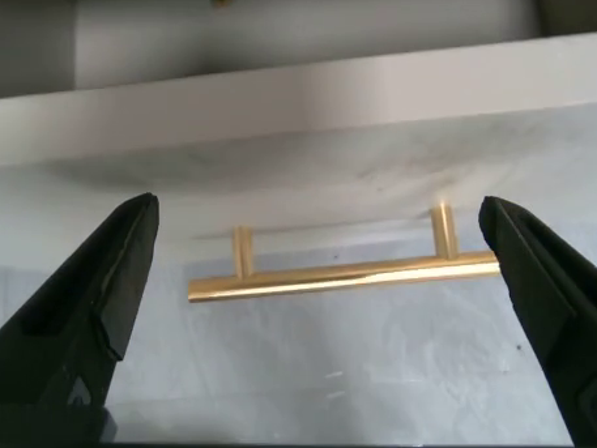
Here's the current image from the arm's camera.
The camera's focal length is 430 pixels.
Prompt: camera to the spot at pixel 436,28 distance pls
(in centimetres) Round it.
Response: 30

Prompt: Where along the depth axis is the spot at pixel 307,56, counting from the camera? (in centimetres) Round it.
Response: 31

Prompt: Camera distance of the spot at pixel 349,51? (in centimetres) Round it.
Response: 31

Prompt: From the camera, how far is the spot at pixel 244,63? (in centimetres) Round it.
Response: 31

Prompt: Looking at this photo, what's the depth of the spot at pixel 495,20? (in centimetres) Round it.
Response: 30

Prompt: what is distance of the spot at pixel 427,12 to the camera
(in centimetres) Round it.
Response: 30

